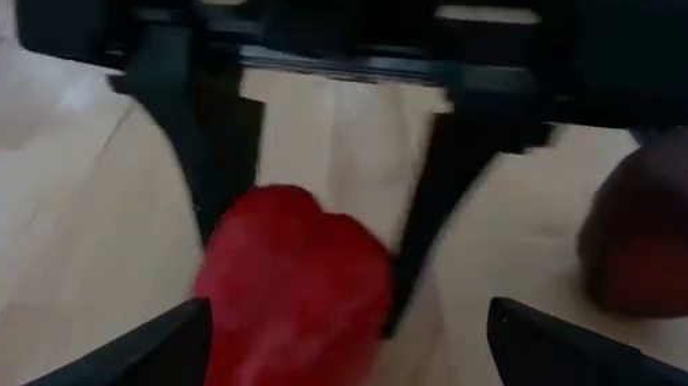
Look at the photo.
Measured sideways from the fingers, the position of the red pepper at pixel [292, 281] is 0.6 in to the left.
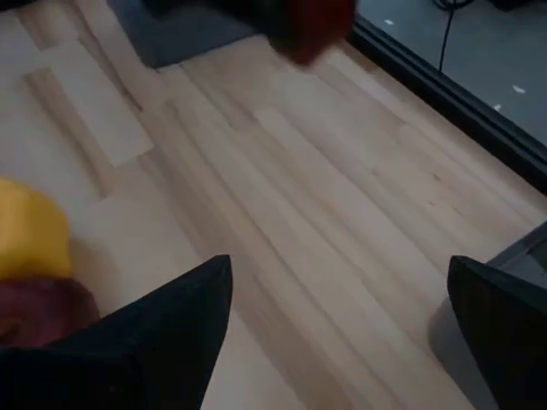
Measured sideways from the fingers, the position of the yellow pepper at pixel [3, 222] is 7.7 in to the left.
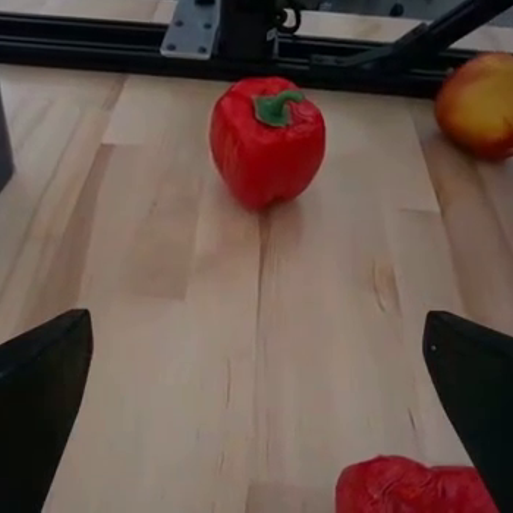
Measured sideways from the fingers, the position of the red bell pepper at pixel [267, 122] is 0.7 in to the right.
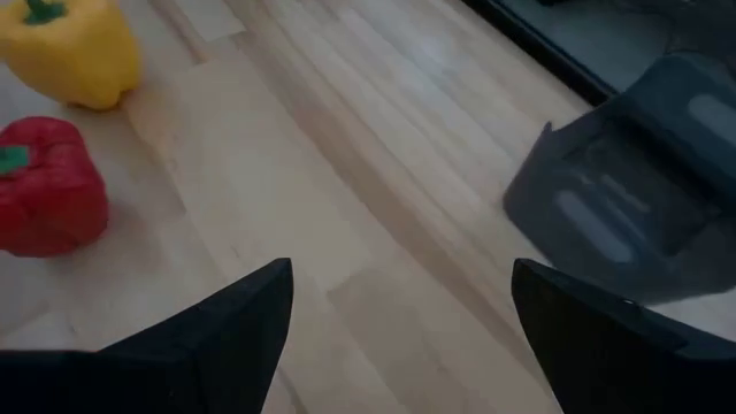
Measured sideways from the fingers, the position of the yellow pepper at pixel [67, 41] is 8.2 in to the left.
